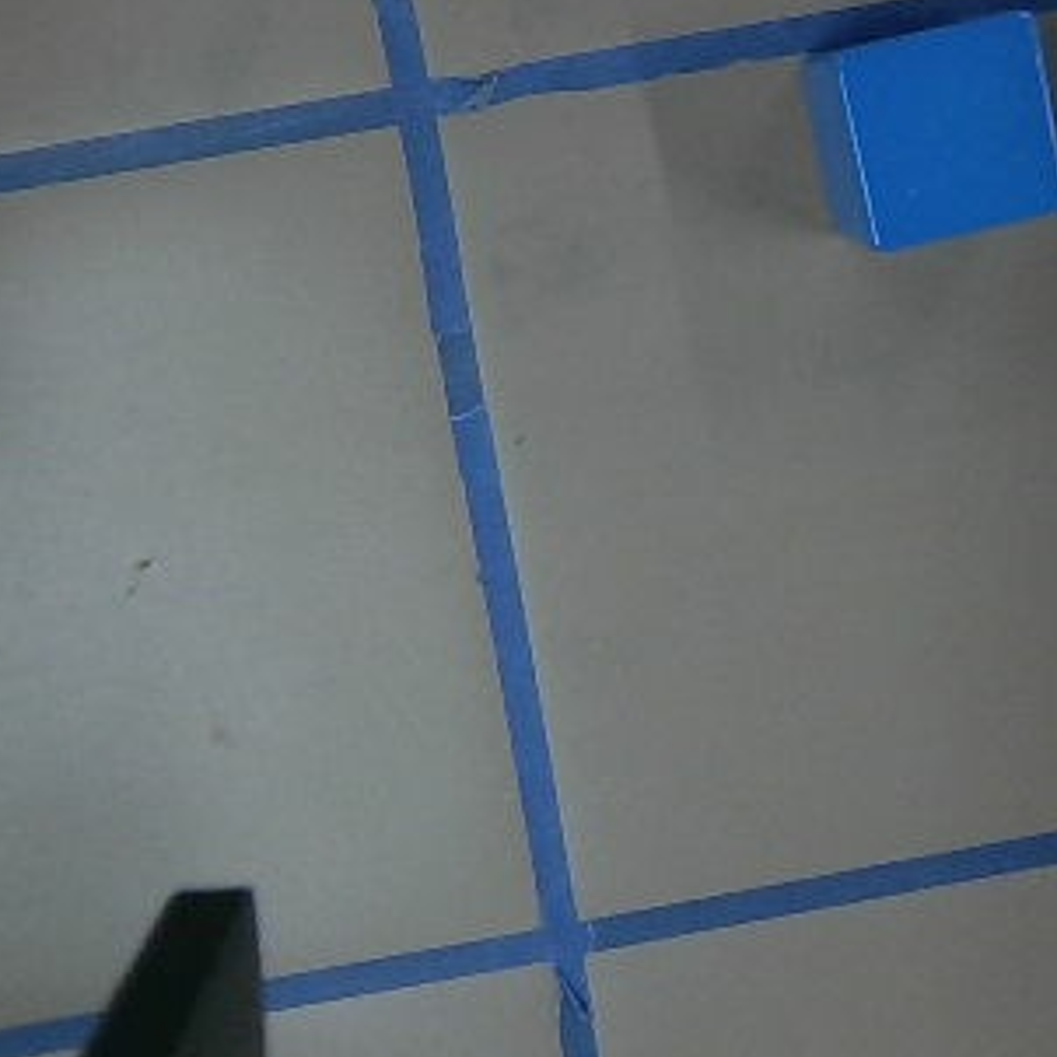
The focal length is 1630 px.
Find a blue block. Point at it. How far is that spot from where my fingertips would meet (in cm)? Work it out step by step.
Where the fingertips would meet: pixel (742, 915), depth ≈ 16.0 cm
Blue block: pixel (939, 138), depth ≈ 38.9 cm
Ahead = object depth - fingertip depth = 38.9 - 16.0 = 22.9 cm
Right of the fingertips ≈ 6.4 cm
Down from the fingertips ≈ -10.3 cm
Total distance = √(ahead² + right² + down²) = √(22.9² + 6.4² + (-10.3)²) = 25.9 cm
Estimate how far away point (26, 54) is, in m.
0.421
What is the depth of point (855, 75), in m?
0.387
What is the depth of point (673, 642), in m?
0.454
